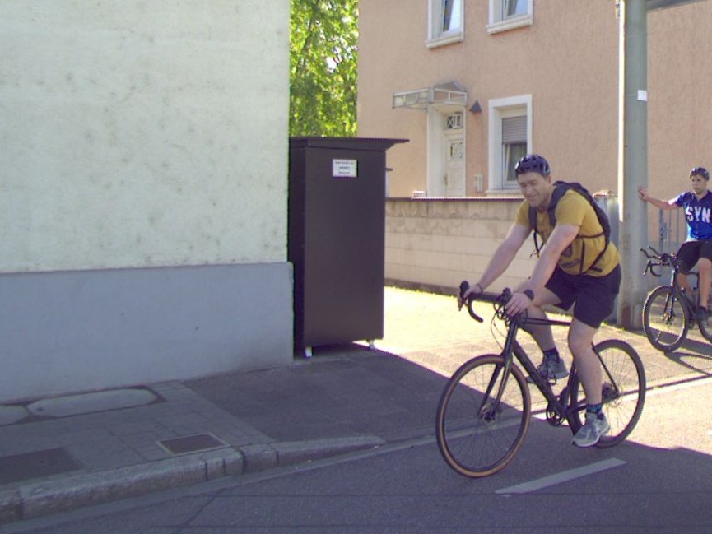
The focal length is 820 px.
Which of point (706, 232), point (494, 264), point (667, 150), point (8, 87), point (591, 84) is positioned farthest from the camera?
point (591, 84)

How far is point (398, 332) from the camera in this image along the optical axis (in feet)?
29.1

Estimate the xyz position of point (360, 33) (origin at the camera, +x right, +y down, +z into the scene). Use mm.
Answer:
(150, -5751, 20853)

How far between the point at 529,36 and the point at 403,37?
4445 mm

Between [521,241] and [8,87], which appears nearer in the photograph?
[521,241]

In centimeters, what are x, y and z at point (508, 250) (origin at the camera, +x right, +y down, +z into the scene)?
(95, -10, 503)

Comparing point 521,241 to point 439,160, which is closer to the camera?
point 521,241

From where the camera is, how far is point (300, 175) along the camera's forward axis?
769cm

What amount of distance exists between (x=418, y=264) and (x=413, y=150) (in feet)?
21.4

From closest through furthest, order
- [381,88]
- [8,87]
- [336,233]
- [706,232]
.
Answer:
[8,87], [336,233], [706,232], [381,88]

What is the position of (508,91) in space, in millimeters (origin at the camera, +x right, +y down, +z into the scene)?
(3061, -3386, 16014)

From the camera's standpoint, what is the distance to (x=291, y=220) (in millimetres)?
7881

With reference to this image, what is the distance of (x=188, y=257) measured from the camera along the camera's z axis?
700 cm

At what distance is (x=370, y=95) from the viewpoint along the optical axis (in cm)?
2053

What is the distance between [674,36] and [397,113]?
26.8 feet

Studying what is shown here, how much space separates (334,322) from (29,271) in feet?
8.54

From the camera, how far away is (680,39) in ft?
40.5

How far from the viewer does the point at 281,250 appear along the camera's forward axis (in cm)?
741

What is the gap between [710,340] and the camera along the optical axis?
868cm

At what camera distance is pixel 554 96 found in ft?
48.8

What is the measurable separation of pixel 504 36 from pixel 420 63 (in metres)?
3.01

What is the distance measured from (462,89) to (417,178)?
261cm
